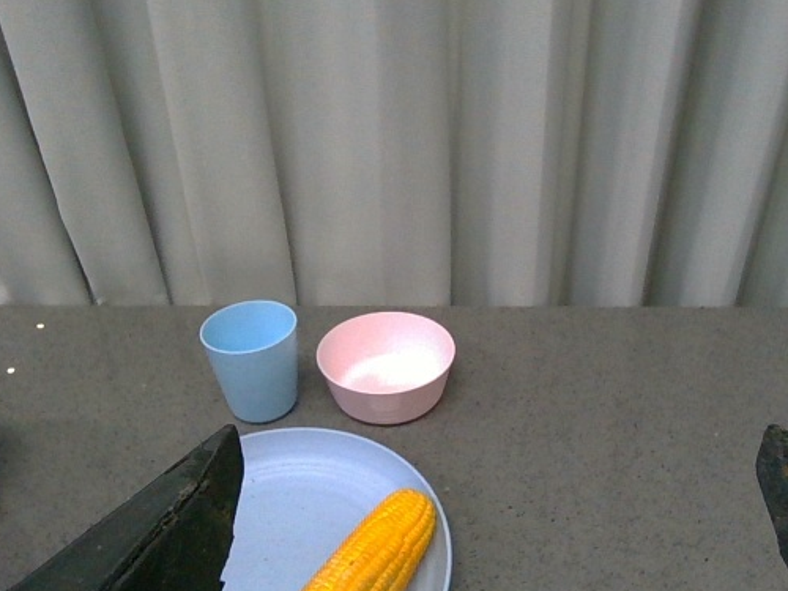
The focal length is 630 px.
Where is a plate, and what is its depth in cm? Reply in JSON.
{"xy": [315, 481], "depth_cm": 47.1}
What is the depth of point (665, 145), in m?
0.618
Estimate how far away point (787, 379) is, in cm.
58.6
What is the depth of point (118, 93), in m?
0.601
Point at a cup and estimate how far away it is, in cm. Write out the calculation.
Pixel: (259, 383)
Edge pixels: (249, 301), (249, 421)
Size in the image = 421 - 301 = 120 px
Real size ≈ 10.4 cm
Distance from the camera = focal length * real size / size in the image = 630 * 10.4 / 120 = 54.6 cm
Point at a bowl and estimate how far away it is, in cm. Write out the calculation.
Pixel: (382, 360)
Edge pixels: (320, 368), (448, 368)
Size in the image = 448 - 320 = 128 px
Real size ≈ 11.3 cm
Distance from the camera = focal length * real size / size in the image = 630 * 11.3 / 128 = 55.6 cm
